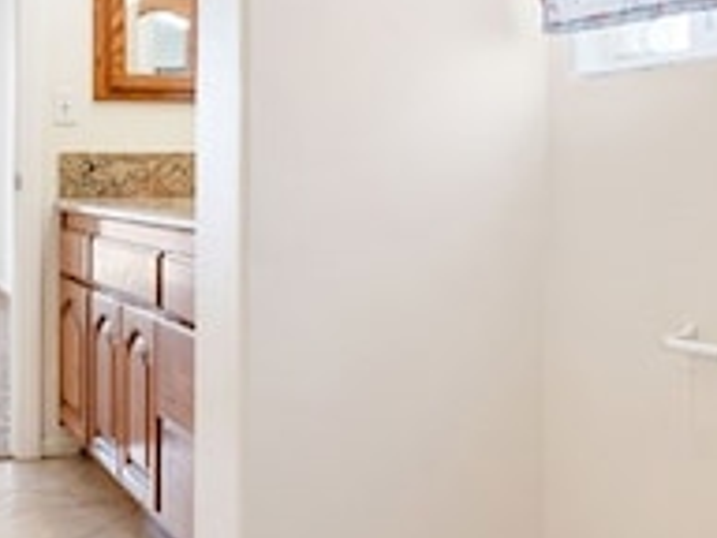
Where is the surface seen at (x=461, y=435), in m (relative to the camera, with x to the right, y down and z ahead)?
(0.19, 0.29, 2.07)

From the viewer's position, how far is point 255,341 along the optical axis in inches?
75.2

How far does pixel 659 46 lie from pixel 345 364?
729 millimetres

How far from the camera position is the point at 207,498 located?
2.08m

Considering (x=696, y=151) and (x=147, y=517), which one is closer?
(x=696, y=151)

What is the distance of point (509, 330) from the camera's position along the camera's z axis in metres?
2.10

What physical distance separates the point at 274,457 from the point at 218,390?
0.15 metres

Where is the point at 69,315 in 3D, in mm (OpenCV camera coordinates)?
(-821, 139, 3631)

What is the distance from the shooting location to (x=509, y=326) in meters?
2.10

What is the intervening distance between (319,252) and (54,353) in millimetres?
2069

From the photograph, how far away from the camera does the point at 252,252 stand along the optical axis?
1.90 m

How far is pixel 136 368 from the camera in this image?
2835 mm

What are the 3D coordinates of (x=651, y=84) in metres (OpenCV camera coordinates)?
(0.46, -0.29, 1.82)

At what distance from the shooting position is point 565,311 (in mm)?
2062

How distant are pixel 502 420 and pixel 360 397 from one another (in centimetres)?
28

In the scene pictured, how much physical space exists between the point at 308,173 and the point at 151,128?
211 centimetres

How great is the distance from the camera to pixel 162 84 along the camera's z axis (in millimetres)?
3937

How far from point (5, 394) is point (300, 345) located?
120 inches

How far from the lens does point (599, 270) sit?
6.45 ft

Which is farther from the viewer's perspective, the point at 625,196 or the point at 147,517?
the point at 147,517
